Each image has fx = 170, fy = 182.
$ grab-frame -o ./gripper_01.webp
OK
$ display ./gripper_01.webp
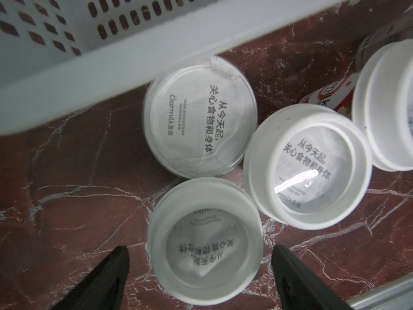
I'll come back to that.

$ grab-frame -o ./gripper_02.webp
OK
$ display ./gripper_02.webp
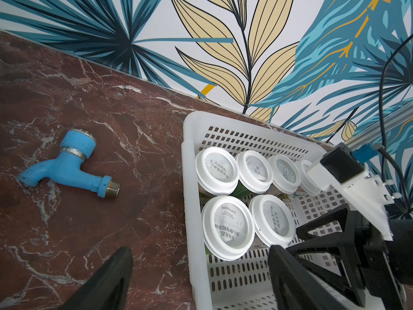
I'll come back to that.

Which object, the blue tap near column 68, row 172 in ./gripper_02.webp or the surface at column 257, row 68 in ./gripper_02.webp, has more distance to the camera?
The surface at column 257, row 68 in ./gripper_02.webp

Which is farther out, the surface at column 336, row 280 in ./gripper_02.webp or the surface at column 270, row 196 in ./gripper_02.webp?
The surface at column 270, row 196 in ./gripper_02.webp

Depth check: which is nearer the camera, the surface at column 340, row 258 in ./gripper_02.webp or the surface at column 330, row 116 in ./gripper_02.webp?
The surface at column 340, row 258 in ./gripper_02.webp

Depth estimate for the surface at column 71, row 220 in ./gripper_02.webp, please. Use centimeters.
21.0 centimeters

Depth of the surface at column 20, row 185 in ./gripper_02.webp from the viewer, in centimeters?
20.3 centimeters

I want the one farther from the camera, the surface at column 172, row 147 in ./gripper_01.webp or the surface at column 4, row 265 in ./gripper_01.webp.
The surface at column 4, row 265 in ./gripper_01.webp

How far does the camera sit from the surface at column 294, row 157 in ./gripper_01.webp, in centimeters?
10.7 centimeters

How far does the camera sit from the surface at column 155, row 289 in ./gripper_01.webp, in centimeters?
18.6 centimeters

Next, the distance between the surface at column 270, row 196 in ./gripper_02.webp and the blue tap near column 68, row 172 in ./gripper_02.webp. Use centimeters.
28.2 centimeters

